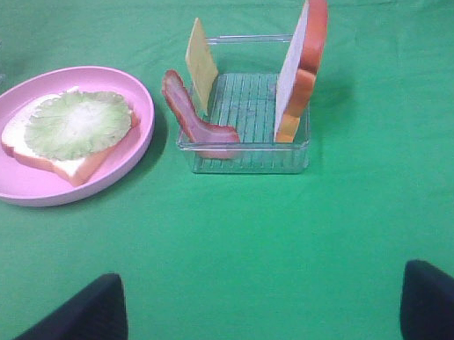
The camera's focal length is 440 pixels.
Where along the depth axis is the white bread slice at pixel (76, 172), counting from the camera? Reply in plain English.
Around 453mm.

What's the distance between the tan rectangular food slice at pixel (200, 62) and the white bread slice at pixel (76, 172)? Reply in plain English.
Approximately 186mm.

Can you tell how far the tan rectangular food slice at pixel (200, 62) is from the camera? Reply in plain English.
515mm.

